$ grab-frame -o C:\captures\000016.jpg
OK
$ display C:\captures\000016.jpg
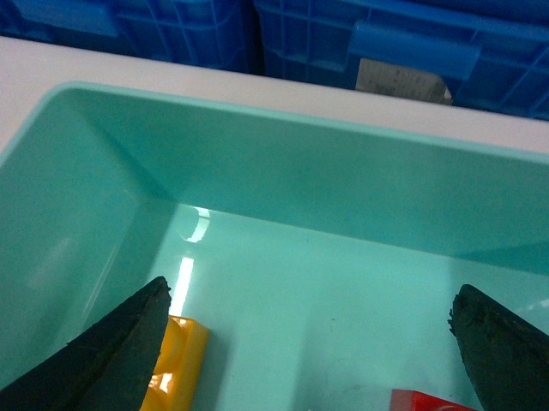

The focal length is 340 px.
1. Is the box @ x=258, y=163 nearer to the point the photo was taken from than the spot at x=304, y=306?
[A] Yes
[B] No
[A] Yes
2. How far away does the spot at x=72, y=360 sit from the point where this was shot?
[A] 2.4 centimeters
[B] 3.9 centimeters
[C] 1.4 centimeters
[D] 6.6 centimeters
[D] 6.6 centimeters
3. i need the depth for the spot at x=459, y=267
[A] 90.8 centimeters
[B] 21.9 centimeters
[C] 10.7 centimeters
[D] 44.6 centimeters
[B] 21.9 centimeters
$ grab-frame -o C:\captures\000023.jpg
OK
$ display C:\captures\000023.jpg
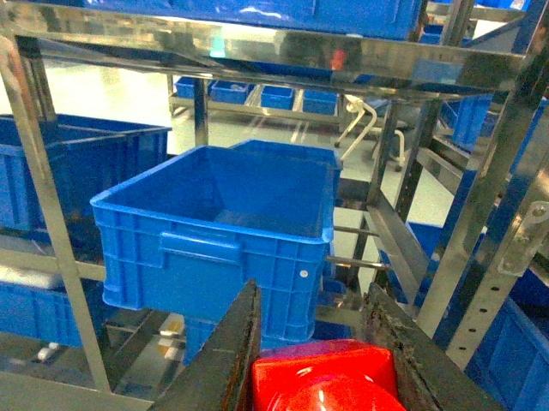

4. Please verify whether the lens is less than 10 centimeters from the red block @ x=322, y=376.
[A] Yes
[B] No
[A] Yes
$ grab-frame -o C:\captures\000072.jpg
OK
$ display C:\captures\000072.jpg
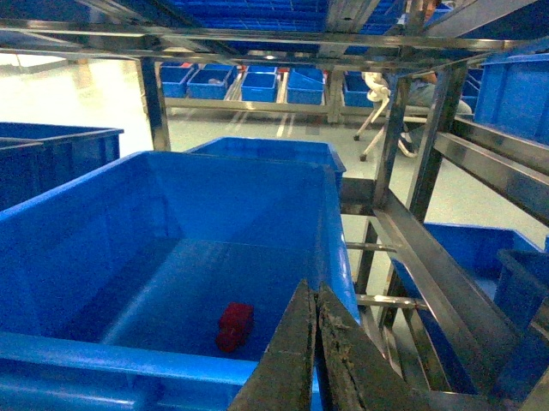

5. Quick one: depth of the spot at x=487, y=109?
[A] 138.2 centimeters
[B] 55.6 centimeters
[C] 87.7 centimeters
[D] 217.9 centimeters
[C] 87.7 centimeters
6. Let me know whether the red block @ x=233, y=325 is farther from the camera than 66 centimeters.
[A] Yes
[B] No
[B] No
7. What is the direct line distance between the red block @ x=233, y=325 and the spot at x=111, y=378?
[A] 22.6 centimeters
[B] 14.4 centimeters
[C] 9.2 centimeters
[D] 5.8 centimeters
[A] 22.6 centimeters
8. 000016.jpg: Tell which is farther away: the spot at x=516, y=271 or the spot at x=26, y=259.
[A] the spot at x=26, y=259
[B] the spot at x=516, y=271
[B] the spot at x=516, y=271
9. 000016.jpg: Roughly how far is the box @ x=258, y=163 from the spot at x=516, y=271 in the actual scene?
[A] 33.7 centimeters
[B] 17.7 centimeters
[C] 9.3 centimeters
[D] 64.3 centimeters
[B] 17.7 centimeters
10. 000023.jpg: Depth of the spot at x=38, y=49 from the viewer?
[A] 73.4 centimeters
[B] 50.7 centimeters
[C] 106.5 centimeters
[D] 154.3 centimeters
[B] 50.7 centimeters
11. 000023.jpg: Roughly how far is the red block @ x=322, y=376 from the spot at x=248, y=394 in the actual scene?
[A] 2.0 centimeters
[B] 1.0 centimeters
[A] 2.0 centimeters
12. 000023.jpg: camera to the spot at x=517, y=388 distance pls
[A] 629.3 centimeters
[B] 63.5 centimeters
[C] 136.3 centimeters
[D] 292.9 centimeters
[B] 63.5 centimeters
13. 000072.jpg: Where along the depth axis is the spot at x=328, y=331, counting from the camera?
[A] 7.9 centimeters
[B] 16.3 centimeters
[A] 7.9 centimeters
